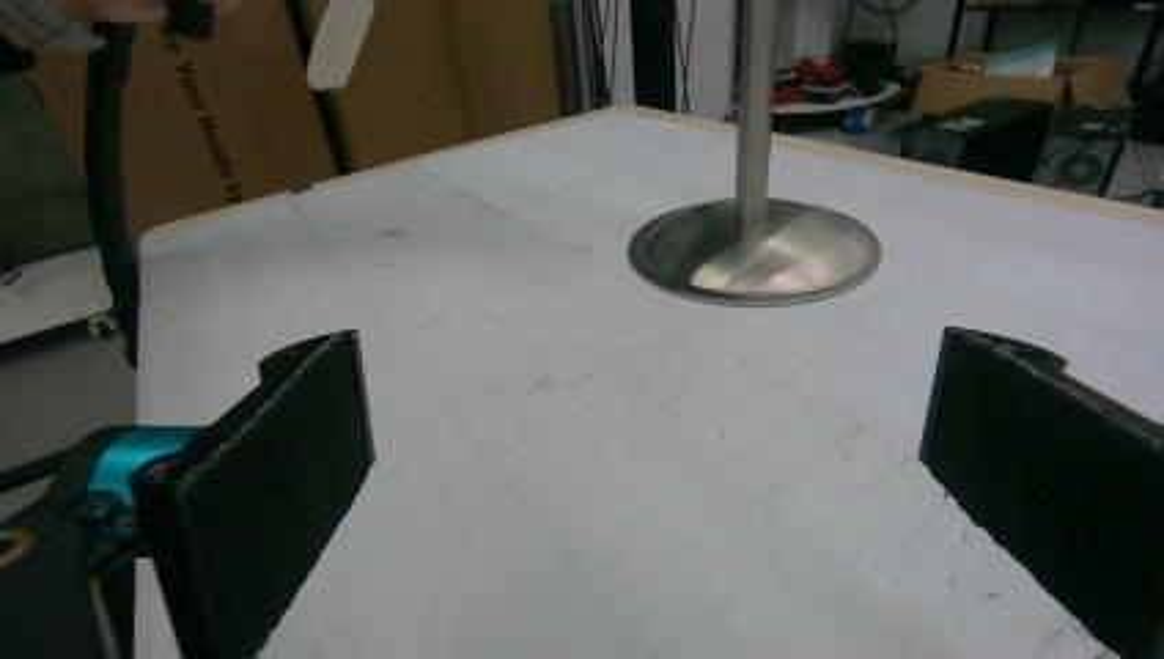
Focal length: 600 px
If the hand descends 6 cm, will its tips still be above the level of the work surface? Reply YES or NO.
YES.
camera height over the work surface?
The camera is at 15.8 cm.
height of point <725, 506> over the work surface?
Its height is 0.0 cm.
